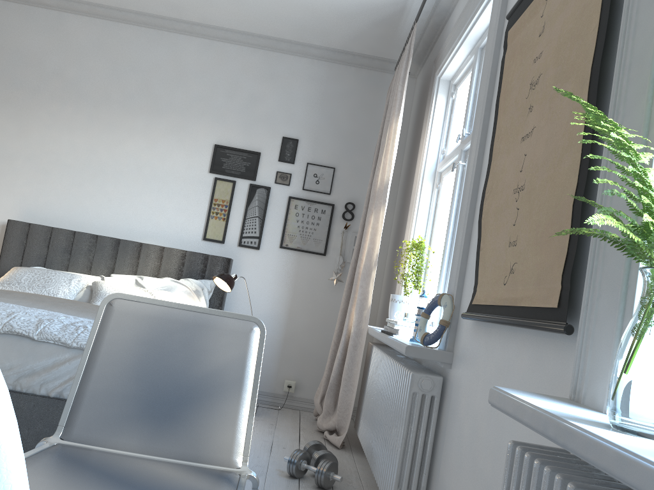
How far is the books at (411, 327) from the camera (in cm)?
278.0
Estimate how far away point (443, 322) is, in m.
2.252
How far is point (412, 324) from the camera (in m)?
2.770
